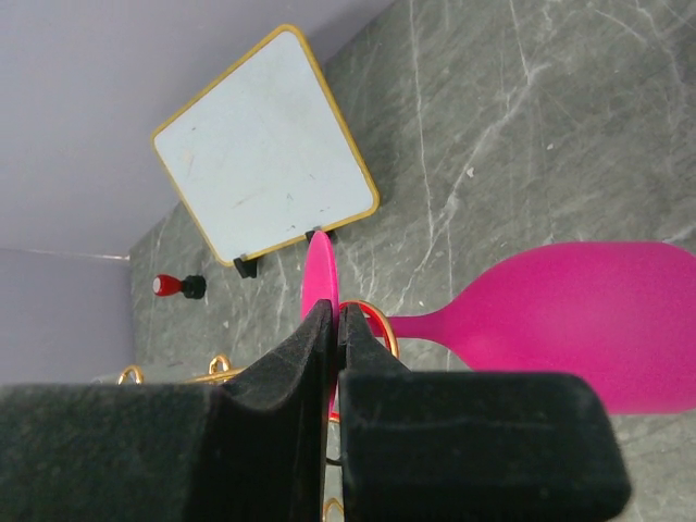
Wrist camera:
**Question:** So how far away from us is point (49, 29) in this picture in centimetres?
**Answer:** Somewhere near 44.0 cm.

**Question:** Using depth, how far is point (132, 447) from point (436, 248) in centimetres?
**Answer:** Approximately 42.0 cm.

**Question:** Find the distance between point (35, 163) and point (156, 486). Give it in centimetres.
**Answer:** They're about 75.3 cm apart.

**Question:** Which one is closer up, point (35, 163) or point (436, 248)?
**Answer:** It's point (436, 248).

